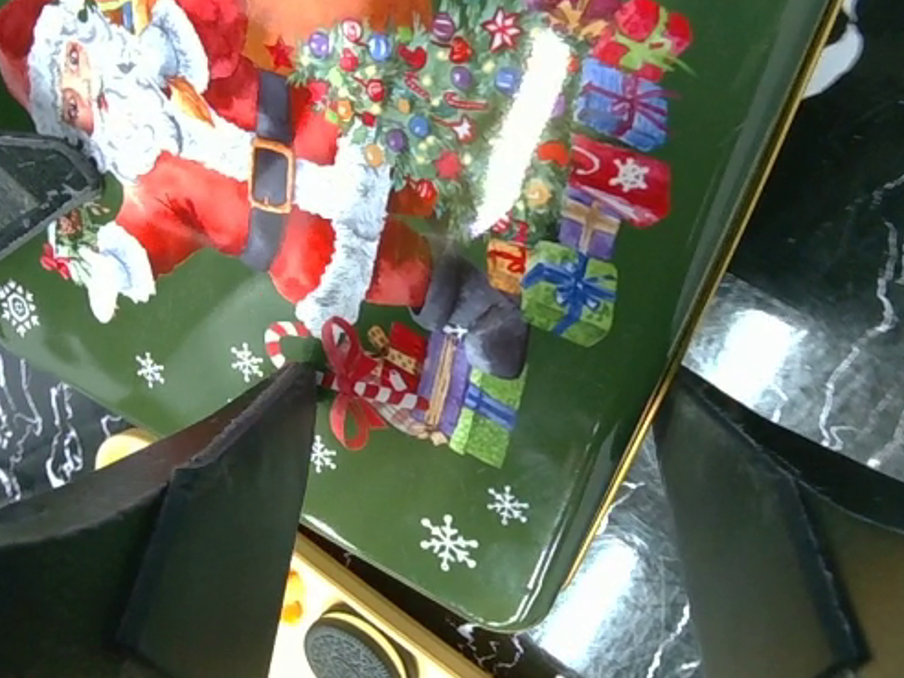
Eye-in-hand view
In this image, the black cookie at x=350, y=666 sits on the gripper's left.
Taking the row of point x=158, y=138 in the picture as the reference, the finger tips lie below it.
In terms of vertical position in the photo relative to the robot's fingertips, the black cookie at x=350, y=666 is further down.
